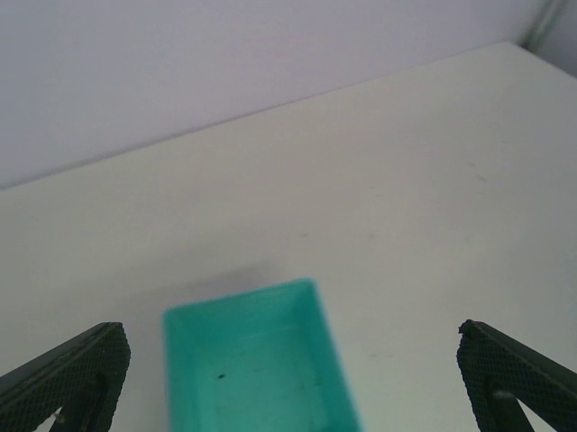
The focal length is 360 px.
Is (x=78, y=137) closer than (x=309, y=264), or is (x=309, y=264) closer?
(x=309, y=264)

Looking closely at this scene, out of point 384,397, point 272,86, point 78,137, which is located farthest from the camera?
point 272,86

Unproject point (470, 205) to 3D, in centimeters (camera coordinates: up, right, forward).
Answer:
(1.6, 20.0, 38.5)

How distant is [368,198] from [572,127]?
322mm

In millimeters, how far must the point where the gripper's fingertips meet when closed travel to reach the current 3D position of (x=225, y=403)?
204

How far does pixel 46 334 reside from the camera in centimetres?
29.4

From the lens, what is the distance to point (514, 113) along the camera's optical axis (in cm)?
48.5

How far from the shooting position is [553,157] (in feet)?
1.424

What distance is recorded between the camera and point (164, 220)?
0.366 meters

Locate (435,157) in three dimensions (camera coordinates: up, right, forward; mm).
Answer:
(76, 181, 429)

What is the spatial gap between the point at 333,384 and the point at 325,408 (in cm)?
4.2

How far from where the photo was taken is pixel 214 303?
24.9 cm

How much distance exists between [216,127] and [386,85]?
0.257m

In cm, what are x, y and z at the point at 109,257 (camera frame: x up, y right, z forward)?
(-3.7, -17.1, 33.9)

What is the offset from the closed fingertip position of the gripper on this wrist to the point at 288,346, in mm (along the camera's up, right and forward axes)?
(-71, 1, 196)

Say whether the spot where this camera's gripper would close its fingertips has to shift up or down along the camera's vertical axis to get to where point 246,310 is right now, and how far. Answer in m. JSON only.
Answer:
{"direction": "down", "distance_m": 0.035}

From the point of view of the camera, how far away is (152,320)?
30.3 centimetres

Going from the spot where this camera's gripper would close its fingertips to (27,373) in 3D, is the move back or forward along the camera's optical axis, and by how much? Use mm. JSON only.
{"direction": "back", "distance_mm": 30}

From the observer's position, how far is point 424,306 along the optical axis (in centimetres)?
31.5

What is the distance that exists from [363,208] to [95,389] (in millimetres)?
328

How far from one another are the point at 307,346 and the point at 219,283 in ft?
0.322

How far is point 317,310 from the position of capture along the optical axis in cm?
24.9

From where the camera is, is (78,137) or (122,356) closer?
(122,356)

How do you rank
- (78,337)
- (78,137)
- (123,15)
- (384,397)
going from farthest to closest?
(78,137) > (123,15) > (384,397) > (78,337)

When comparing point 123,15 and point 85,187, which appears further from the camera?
point 85,187

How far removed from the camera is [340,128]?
18.05 inches

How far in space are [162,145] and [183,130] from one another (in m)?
0.033
